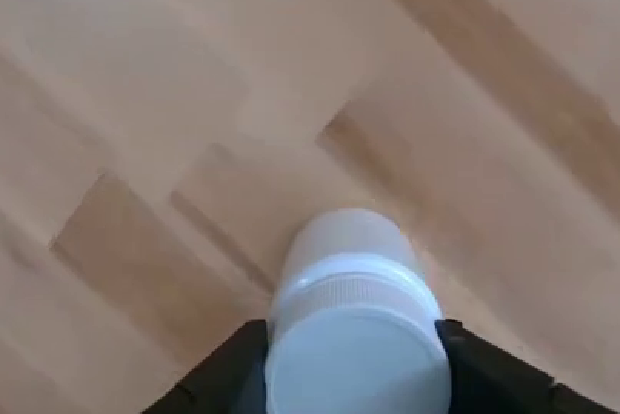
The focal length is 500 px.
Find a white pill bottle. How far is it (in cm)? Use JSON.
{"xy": [351, 360], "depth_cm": 9.0}
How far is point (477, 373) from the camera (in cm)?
8.1
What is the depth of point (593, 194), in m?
0.143
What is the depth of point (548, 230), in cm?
14.8
